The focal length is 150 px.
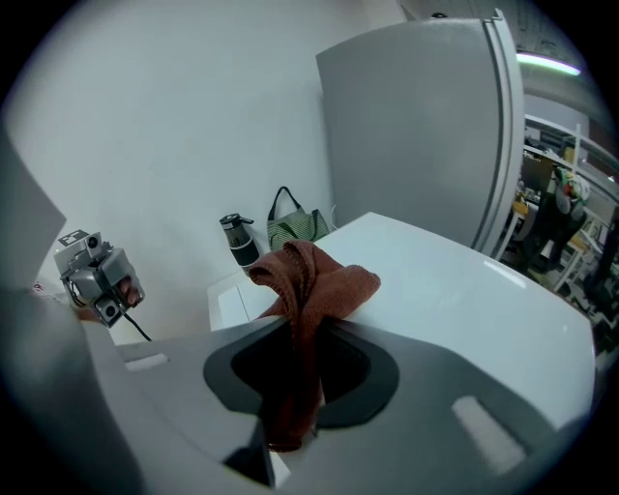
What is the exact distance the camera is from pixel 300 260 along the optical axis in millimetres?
115

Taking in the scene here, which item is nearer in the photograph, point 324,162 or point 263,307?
point 263,307

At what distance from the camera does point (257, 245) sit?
1.997ft

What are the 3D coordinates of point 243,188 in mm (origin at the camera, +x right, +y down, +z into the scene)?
(-235, -203, 484)

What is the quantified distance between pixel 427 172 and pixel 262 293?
1.532 feet

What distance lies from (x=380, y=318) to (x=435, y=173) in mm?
404

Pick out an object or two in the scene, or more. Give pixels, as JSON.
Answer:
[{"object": "red-brown cloth", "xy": [319, 280]}]

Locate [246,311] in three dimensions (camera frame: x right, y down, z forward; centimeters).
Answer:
(-6.9, 7.5, 14.7)

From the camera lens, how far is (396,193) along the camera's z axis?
1.299 feet

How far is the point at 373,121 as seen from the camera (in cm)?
32.3

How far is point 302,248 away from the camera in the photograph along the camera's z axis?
0.119 metres

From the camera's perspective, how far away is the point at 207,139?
351 mm

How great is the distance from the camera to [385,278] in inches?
5.90

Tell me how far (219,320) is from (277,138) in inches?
26.54

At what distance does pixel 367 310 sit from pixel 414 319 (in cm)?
4.5

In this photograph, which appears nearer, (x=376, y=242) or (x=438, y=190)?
(x=376, y=242)

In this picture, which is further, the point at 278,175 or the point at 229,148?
the point at 278,175

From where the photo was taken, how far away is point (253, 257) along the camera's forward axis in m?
0.531
